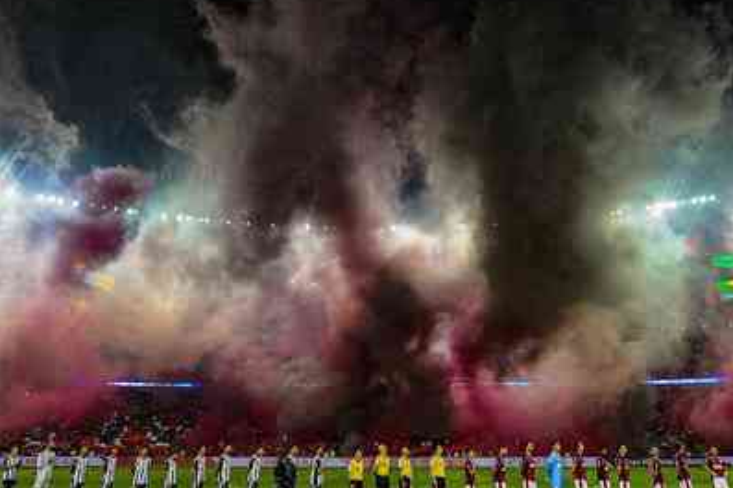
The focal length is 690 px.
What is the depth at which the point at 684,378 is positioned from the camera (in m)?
61.4

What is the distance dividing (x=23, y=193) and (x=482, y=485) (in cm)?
3496

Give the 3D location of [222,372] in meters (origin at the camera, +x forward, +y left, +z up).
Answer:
(66.83, 13.61, -12.06)

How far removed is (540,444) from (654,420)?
11.5 m

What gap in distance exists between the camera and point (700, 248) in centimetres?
5444

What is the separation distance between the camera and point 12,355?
55.3 metres

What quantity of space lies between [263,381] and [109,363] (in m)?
14.2

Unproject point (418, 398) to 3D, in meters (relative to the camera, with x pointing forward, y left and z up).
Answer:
(61.73, -4.64, -13.52)

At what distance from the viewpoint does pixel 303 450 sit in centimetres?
5409

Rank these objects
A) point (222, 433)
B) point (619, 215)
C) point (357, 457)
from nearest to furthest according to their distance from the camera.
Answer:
1. point (357, 457)
2. point (619, 215)
3. point (222, 433)

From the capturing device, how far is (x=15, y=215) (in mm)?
49199

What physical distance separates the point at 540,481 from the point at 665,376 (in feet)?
97.0

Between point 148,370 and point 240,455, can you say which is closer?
point 240,455

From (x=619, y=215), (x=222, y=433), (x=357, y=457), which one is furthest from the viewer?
(x=222, y=433)

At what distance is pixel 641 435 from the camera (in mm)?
58386

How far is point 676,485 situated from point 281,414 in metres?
36.4

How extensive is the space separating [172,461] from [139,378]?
1957 inches

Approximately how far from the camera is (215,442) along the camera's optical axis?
61248mm

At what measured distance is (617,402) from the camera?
58470 mm

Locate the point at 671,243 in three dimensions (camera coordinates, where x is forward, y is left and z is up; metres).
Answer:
(54.18, -24.37, 0.11)

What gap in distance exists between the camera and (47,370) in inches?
2287

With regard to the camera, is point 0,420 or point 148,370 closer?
point 0,420
